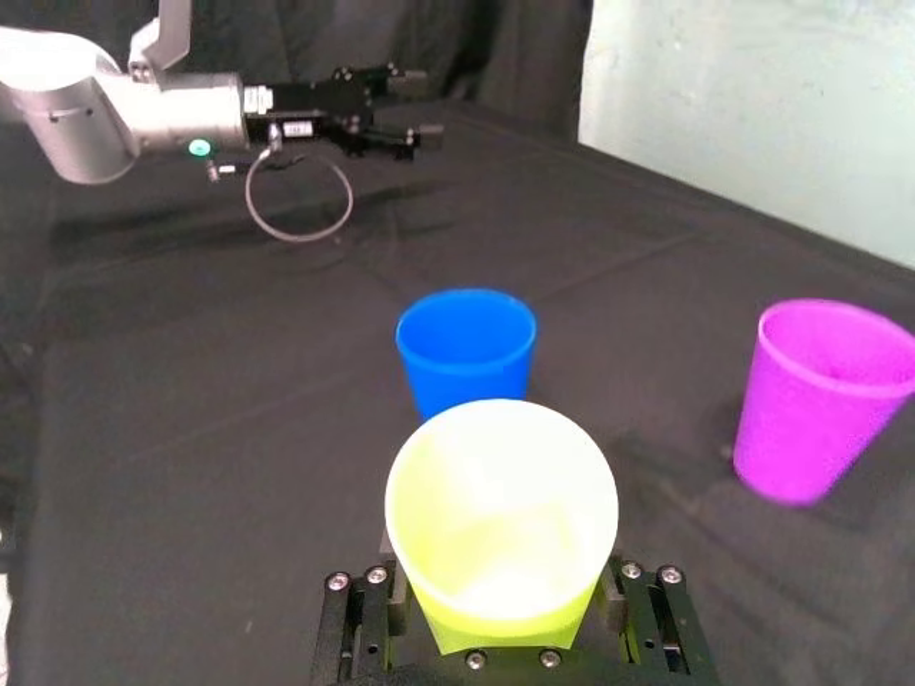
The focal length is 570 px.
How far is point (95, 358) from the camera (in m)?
0.395
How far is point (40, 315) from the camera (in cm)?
44.7
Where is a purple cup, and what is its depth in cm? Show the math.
Pixel: (834, 365)
Edge pixels: (807, 504), (847, 305)
Apparent size = sqrt((847 - 807)**2 + (504 - 305)**2) = 203 px
True size ~ 9.6 cm
Depth = focal length * true size / apparent size = 570 * 9.6 / 203 = 27.0 cm
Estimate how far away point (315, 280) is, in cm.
46.5
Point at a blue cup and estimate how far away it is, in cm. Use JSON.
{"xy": [465, 342], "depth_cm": 29.7}
